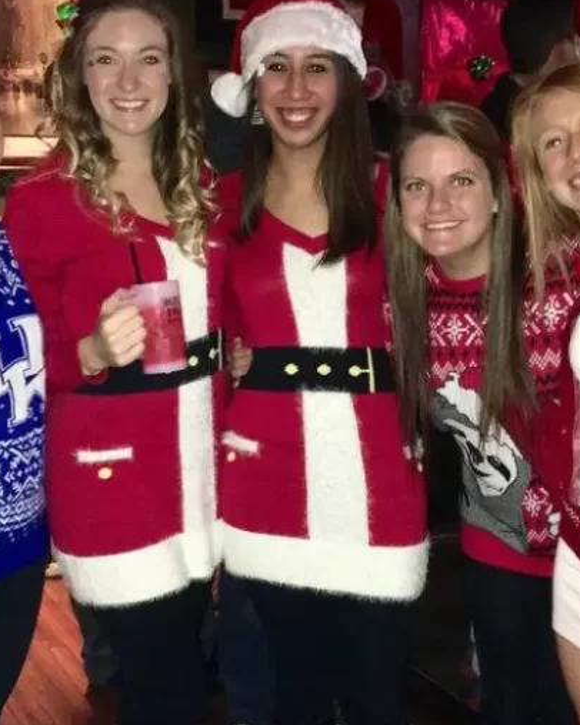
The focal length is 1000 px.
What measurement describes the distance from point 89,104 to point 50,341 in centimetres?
42

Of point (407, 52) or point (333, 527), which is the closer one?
point (333, 527)

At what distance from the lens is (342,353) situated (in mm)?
1706

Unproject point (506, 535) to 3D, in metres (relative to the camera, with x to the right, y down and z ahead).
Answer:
(0.37, 0.30, 1.75)

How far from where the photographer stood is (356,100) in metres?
1.80

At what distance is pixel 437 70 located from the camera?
10.3ft

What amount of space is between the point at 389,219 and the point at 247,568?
0.66 meters

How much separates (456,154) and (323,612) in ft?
2.70

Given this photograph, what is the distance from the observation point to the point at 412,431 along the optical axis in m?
1.73

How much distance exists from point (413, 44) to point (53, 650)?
219 centimetres

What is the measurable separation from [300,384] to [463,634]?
1619 mm

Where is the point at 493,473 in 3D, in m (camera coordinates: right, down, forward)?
(0.35, 0.19, 1.74)

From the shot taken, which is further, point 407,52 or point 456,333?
point 407,52

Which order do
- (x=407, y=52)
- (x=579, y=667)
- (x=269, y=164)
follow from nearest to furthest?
(x=579, y=667), (x=269, y=164), (x=407, y=52)

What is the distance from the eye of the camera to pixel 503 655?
1767mm

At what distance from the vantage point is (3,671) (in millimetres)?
1564

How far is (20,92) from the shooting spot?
13.9 feet

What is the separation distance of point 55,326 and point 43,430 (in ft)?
0.61

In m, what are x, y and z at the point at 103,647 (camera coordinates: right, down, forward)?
(-0.52, 0.79, 2.78)

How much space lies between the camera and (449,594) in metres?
3.29

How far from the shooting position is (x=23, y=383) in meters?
1.52

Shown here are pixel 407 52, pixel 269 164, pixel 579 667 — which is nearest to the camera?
pixel 579 667

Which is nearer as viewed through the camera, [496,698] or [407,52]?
[496,698]
